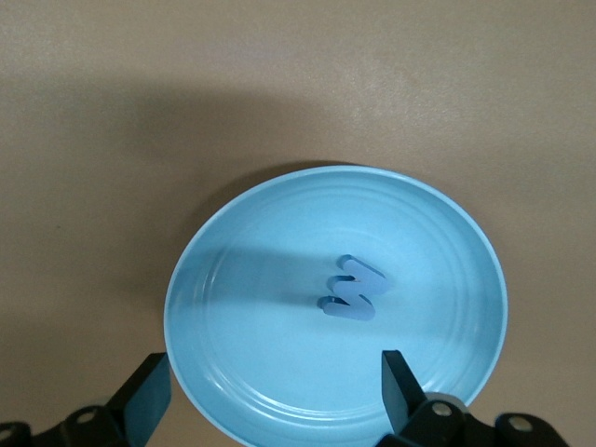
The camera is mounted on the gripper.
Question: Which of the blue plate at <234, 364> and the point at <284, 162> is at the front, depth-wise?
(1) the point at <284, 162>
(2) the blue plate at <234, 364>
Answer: 1

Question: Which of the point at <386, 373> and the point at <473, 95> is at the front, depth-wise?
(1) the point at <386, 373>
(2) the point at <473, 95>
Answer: 1

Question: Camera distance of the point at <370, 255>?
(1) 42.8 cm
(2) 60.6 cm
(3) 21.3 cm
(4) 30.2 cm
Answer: 3

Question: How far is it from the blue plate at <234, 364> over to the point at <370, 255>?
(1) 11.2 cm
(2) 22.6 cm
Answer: 1

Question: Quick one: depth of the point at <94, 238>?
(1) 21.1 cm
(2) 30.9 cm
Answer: 1

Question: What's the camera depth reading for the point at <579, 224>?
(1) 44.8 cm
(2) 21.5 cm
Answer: 2

